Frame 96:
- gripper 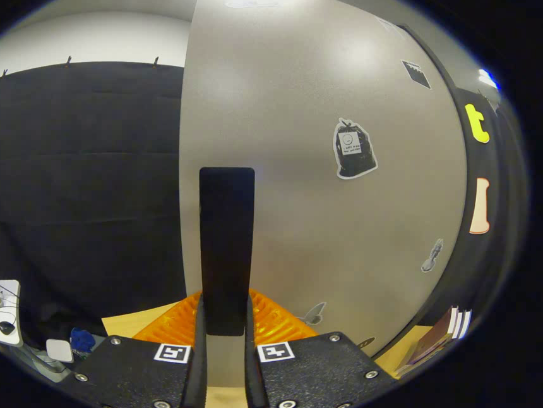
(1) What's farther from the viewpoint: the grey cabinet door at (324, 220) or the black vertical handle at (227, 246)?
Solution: My answer is the grey cabinet door.
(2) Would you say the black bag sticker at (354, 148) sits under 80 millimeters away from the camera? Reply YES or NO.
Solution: NO
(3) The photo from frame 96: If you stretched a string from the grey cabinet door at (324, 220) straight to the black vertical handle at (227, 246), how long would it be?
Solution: They're about 72 millimeters apart.
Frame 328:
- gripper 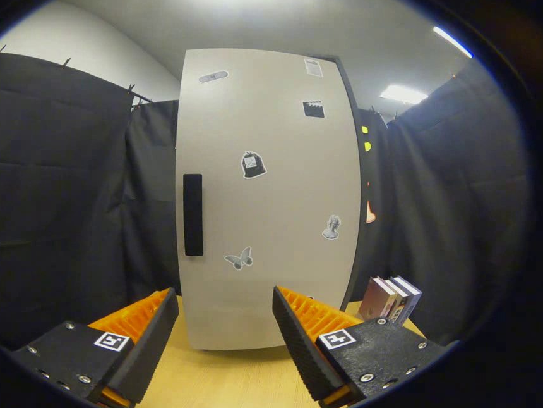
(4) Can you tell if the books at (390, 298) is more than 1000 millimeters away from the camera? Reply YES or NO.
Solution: NO
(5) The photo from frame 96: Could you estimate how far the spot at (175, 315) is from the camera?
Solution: 91 millimeters from the camera.
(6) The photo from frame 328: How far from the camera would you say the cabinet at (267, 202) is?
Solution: It's roughly 283 millimeters from the lens.
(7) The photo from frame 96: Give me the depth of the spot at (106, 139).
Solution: Close to 653 millimeters.
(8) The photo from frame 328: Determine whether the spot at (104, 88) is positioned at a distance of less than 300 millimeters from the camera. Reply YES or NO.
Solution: NO
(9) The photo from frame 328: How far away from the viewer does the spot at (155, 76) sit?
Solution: Maybe 1456 millimeters.
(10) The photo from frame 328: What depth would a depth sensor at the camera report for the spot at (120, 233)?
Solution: It's 836 millimeters away.
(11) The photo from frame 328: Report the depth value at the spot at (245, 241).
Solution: It's 276 millimeters away.
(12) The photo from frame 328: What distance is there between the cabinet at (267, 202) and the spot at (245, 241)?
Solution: Straight line: 69 millimeters.
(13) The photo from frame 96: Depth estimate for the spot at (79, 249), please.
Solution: It's 588 millimeters away.
